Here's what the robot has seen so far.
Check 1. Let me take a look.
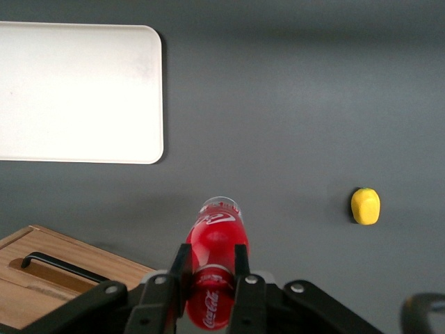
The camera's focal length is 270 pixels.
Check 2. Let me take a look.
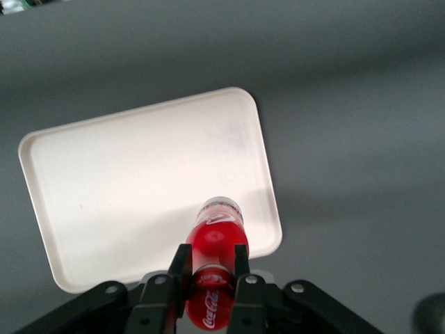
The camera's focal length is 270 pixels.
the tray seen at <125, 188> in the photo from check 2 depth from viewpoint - 43 cm.
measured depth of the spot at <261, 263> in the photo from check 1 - 61 cm.
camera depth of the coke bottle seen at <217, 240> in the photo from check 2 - 19 cm.
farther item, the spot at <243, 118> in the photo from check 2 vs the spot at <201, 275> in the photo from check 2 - The spot at <243, 118> in the photo from check 2.
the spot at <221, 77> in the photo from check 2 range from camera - 41 cm.
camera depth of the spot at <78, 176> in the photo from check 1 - 57 cm.
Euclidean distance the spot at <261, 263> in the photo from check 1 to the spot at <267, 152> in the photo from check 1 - 25 cm.
